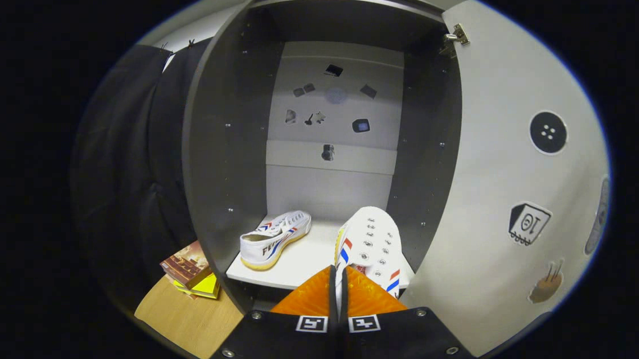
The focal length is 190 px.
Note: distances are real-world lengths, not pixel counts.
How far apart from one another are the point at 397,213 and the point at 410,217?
74 millimetres

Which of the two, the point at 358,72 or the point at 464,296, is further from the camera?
the point at 358,72

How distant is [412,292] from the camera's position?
0.746ft

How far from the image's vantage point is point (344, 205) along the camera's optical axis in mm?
516

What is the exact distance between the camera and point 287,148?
0.488 meters

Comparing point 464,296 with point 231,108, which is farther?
point 231,108

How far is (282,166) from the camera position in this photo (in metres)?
0.501

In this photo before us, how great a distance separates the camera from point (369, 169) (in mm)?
487

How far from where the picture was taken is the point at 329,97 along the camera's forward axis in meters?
0.457

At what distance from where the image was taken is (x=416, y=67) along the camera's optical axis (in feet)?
1.049

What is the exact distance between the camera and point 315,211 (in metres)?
0.529

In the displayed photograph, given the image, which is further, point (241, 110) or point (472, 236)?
point (241, 110)

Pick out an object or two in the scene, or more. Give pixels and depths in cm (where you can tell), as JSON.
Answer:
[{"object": "shoe cabinet", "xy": [220, 147], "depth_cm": 26.1}, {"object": "wooden floor", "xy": [187, 318]}, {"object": "white sneaker", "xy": [272, 239], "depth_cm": 30.1}, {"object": "hinge", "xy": [457, 34]}, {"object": "white bottom shelf", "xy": [311, 258], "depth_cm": 33.4}]

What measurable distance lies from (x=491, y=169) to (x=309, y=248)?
1.183 feet

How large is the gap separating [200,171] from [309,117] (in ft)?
1.103

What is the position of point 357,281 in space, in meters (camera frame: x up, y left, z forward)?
(-0.077, -0.024, 0.105)

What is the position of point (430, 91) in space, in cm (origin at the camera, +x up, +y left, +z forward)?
(19.6, -20.2, 26.8)

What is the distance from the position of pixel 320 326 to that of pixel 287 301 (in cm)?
3.4
